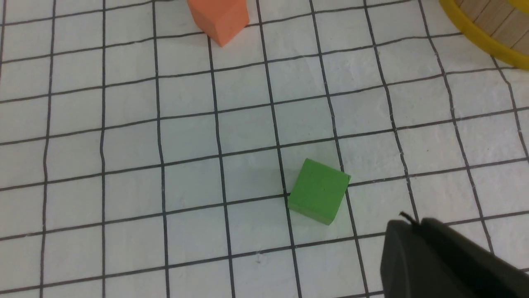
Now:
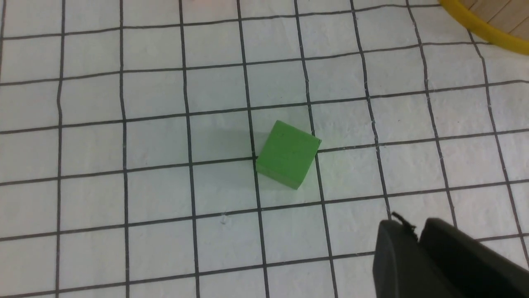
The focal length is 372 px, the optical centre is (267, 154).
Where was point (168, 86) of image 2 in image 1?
[202, 129]
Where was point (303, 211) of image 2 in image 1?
[337, 247]
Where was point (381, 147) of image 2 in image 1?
[411, 178]
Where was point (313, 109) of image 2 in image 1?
[341, 143]
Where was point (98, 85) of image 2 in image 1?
[136, 133]
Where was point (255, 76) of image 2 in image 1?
[283, 115]
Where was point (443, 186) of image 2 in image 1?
[477, 215]
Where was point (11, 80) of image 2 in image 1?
[58, 133]
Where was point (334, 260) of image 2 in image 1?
[371, 296]
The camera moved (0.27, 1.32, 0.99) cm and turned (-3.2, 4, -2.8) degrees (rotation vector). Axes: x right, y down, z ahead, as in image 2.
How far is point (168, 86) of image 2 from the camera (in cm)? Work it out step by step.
Same point in image 1: (202, 129)
Lens distortion: small
Corrected for the turn = (202, 129) rotated by (3.2, -4, 2.8) degrees = (176, 104)
Shift in y = 104 − 86 = 18 px
Pixels from centre = 104 − 154 = -50 px
Depth = (focal length × move down − pixels from centre × move ahead) / shift = (372 × 1.32 − (-50) × 0.99) / 18 = (491.04 − (-49.5)) / 18 = 540.54 / 18 = 30.0 cm
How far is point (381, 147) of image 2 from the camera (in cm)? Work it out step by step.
Same point in image 1: (411, 178)
Lens distortion: small
Corrected for the turn = (411, 178) rotated by (3.2, -4, 2.8) degrees = (381, 163)
Shift in y = 163 − 147 = 16 px
Pixels from centre = 163 − 154 = 9 px
Depth = (focal length × move down − pixels from centre × move ahead) / shift = (372 × 1.32 − 9 × 0.99) / 16 = (491.04 − 8.91) / 16 = 482.13 / 16 = 30.1 cm
